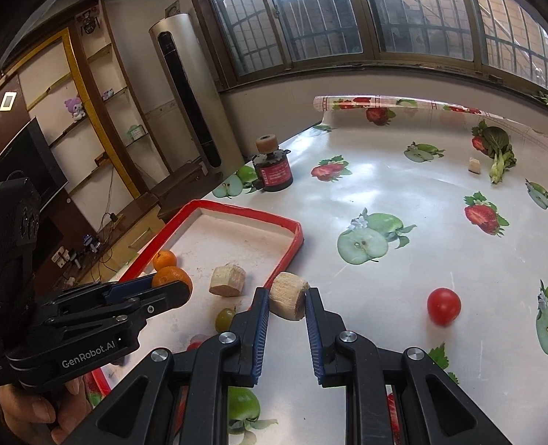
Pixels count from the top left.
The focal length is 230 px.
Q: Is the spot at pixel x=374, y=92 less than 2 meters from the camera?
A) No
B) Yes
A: B)
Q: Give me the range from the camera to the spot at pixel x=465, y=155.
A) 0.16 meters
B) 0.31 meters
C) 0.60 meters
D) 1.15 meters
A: B)
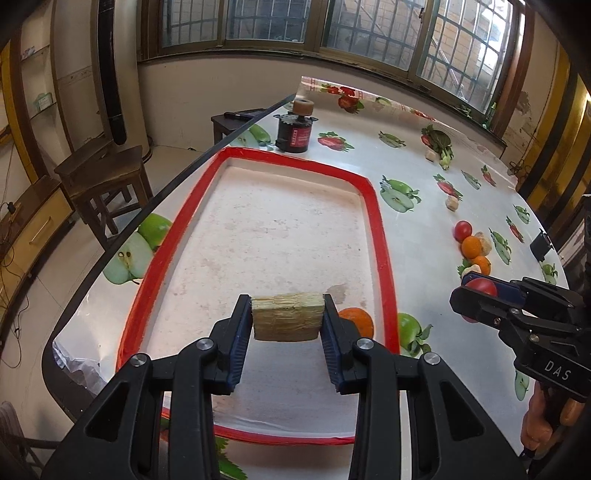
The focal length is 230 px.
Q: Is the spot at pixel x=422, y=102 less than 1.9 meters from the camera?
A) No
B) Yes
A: B)
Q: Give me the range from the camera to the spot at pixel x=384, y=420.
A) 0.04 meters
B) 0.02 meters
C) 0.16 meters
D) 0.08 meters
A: A)
